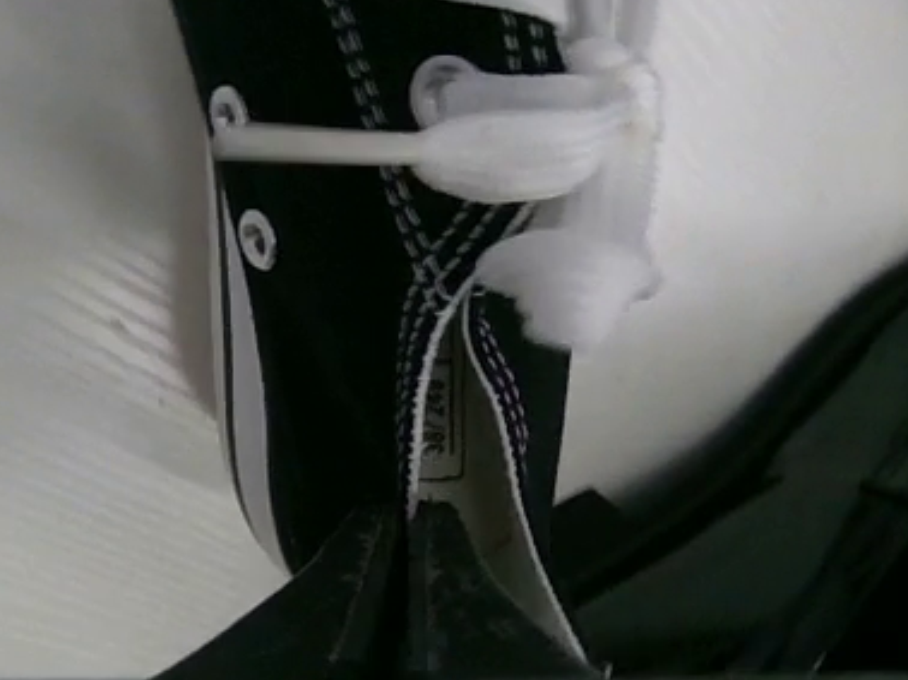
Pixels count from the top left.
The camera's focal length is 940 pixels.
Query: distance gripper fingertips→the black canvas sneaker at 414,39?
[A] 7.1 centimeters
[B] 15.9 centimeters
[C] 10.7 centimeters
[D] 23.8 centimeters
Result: [A]
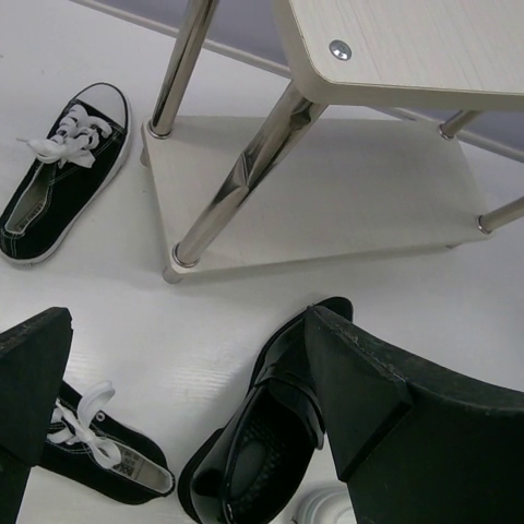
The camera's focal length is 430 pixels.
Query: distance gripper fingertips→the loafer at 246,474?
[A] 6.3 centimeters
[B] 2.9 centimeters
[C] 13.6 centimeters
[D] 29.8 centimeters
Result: [D]
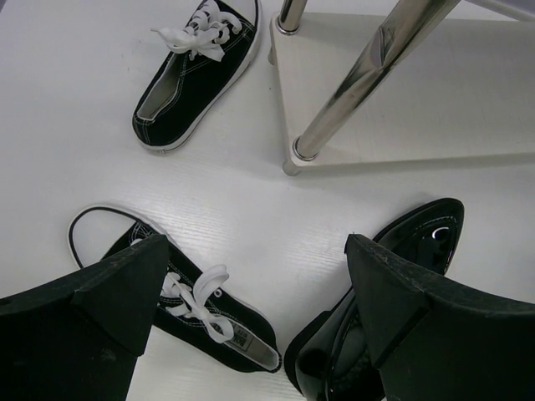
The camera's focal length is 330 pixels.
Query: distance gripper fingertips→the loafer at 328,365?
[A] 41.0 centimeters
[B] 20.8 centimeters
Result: [B]
